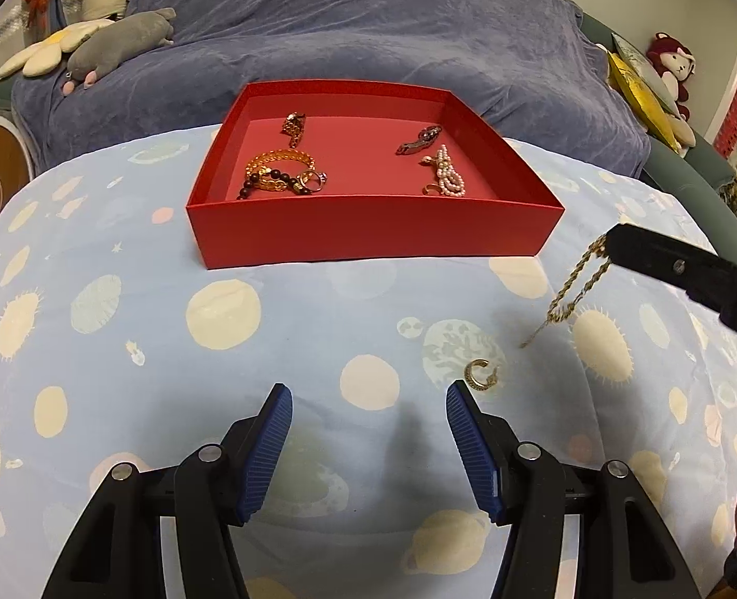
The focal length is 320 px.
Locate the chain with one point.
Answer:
(574, 293)

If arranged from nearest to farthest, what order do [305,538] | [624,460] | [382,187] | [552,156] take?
[305,538] < [624,460] < [382,187] < [552,156]

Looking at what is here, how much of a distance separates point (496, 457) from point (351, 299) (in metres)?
0.125

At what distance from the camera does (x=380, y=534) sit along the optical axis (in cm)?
11.1

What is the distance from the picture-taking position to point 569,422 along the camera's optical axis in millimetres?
150

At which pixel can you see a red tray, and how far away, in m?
(369, 235), 0.186 m

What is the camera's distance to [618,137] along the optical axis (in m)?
0.761

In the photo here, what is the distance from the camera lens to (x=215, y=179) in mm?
194

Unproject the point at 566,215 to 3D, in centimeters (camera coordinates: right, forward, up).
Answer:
(19.8, 27.1, 8.6)

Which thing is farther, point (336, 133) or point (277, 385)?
point (336, 133)

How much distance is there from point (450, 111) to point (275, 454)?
38.0cm

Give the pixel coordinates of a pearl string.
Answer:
[449,174]

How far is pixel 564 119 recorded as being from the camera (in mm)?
732

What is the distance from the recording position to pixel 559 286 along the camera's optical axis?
21.4 centimetres

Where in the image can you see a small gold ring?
[478,373]

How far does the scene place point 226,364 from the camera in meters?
0.150

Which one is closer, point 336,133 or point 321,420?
point 321,420

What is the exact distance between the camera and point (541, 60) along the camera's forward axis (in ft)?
2.760

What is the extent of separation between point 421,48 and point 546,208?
83.2cm

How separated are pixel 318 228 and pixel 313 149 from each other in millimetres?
152

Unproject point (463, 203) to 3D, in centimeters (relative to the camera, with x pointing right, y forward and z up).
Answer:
(5.5, 17.5, 5.6)
